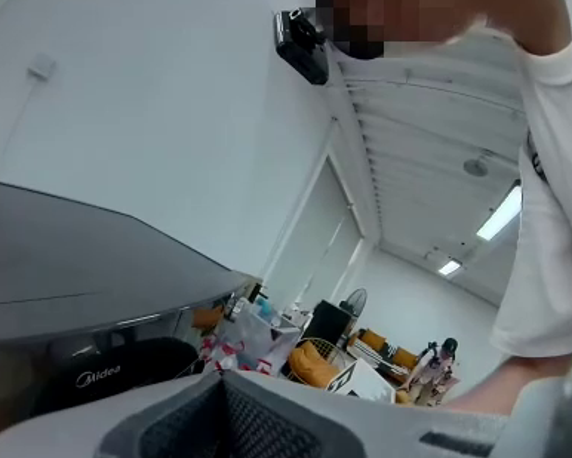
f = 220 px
> Tell me how far into the scene point <320, 197> sits, measured from the camera.
approx. 3.0 metres
> Verify: the machine at <67, 285> has smaller depth from the camera than point <320, 322>. True or false?
true
> Who's farther from the camera here, point <51, 270> or point <154, 174>?
point <154, 174>
> Between point <310, 381> and point <387, 150>, which is further from where the shot was taken?
point <387, 150>
